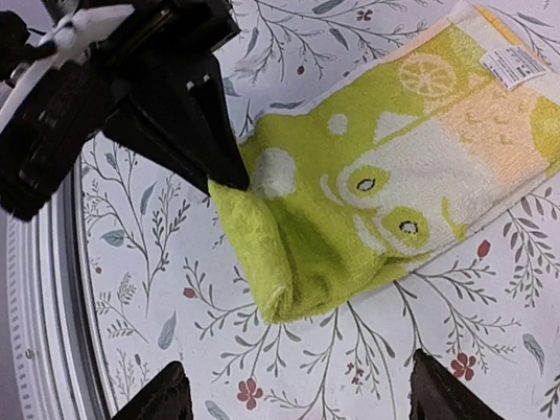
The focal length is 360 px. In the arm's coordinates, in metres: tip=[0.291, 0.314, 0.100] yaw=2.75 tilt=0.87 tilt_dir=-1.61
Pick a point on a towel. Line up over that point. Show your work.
Towel: at (420, 178)
Spot straight below the gripper: (367, 350)
Gap right in the image ~ 0.038 m
Gap up in the image ~ 0.087 m
Image right, in the arm's axes = (cos(yaw), sin(yaw)) = (cos(2.75), sin(2.75)) = (-0.924, 0.382)
Image up, in the arm's axes = (-sin(yaw), cos(yaw)) = (-0.382, -0.924)
Move = gap right * image right + gap up * image up = 0.038 * (-0.924, 0.382) + 0.087 * (-0.382, -0.924) = (-0.068, -0.066) m
Target = tip + move = (0.291, 0.314) + (-0.068, -0.066) = (0.223, 0.248) m
Distance to move = sqrt((-0.068)**2 + (-0.066)**2) = 0.095 m
Already lined up (within 0.02 m)? 0.095 >= 0.02, so no
